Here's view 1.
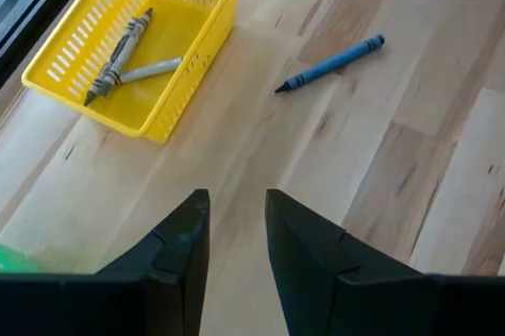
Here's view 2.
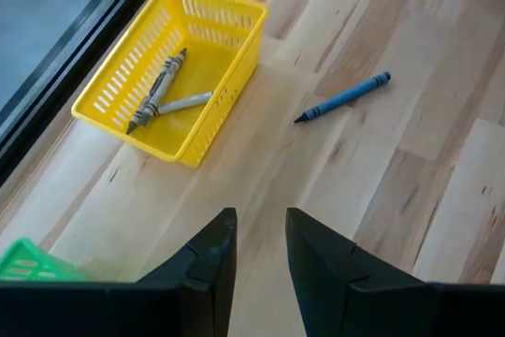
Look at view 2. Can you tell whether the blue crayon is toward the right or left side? Right.
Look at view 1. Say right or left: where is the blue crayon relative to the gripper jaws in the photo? Right.
